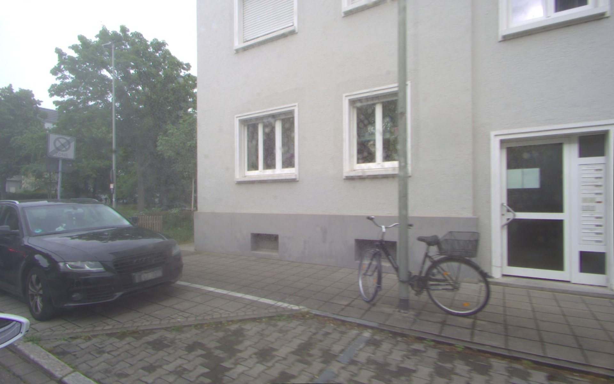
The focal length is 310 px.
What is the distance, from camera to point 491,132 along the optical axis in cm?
507

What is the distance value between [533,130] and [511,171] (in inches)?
27.5

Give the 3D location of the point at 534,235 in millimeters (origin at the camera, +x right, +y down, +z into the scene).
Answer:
(3532, 554, 4892)

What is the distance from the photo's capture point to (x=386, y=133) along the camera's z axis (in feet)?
20.9

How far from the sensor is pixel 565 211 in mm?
4607

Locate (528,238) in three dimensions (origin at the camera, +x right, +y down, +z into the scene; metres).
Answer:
(3.49, 0.61, 4.95)

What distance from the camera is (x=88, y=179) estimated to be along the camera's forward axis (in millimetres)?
42518

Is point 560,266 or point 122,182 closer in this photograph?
point 560,266

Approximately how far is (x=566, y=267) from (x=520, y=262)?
1.88 feet

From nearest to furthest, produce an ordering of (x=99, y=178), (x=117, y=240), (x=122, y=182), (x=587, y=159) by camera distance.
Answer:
(x=117, y=240), (x=587, y=159), (x=122, y=182), (x=99, y=178)

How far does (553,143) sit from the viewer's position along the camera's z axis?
4.81m

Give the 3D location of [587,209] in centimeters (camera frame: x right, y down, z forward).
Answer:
(410, 16, 459)

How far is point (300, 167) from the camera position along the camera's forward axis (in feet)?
22.3

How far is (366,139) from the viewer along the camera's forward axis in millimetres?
6619

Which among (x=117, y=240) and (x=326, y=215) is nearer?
(x=117, y=240)

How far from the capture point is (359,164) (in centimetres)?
630

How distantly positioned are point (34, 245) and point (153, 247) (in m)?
1.33

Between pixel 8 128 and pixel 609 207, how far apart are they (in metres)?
43.2

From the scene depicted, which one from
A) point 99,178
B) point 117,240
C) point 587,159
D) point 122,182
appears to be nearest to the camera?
point 117,240

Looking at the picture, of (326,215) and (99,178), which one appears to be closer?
(326,215)

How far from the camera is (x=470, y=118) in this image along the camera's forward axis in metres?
5.08

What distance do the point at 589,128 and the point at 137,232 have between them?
677 centimetres

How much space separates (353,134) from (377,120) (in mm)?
534
